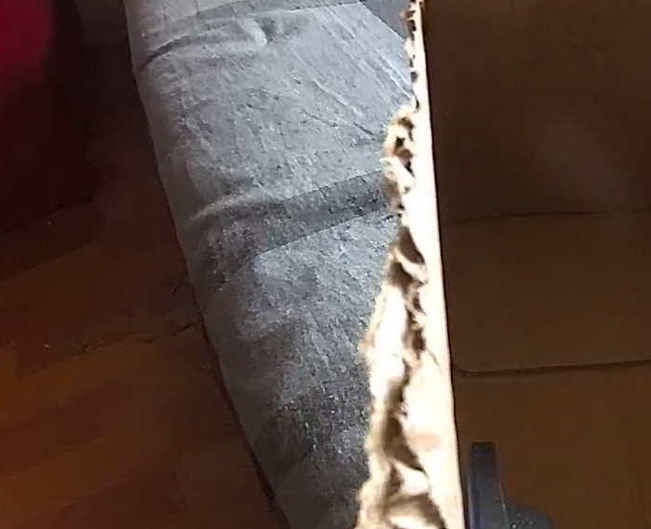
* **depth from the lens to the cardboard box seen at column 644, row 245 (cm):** 17.0
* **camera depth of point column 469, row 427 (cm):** 15.7
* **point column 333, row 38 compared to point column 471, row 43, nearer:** point column 471, row 43
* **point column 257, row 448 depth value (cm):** 27.5
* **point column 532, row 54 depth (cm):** 12.6
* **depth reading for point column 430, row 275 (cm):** 7.0
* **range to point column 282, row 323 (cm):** 29.0
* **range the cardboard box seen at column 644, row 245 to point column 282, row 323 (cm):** 17.8
